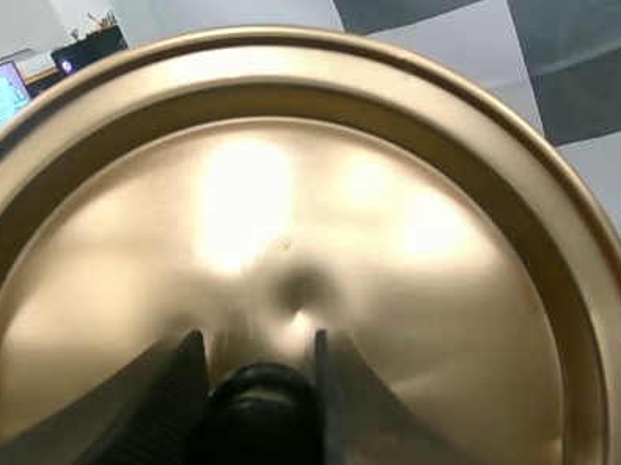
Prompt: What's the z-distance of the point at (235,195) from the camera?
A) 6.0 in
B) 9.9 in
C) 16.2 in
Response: A)

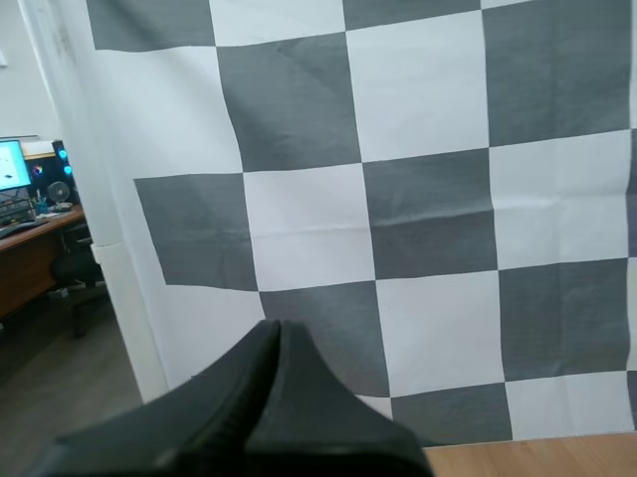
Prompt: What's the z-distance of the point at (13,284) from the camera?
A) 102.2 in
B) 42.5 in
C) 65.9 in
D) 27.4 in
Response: A)

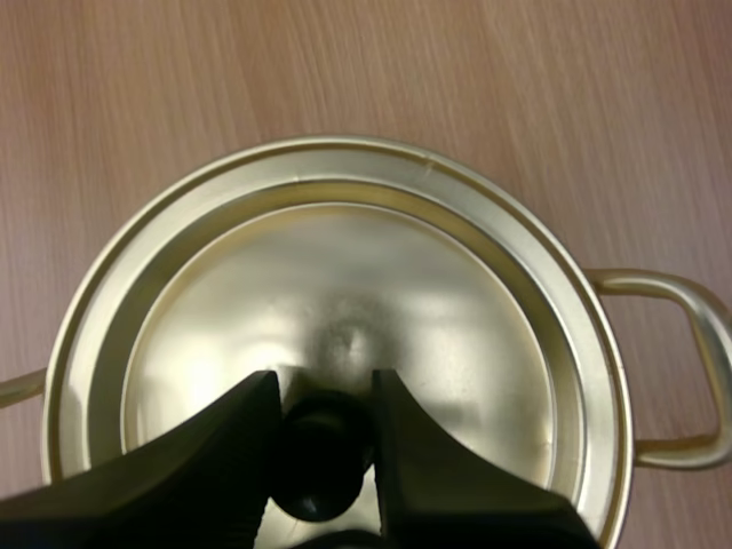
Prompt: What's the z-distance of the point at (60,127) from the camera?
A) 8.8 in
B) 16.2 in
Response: A)

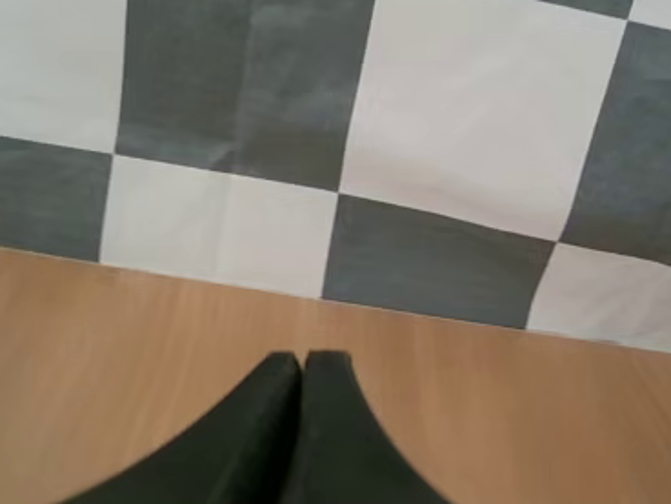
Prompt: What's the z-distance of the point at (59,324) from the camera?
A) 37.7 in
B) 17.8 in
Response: B)

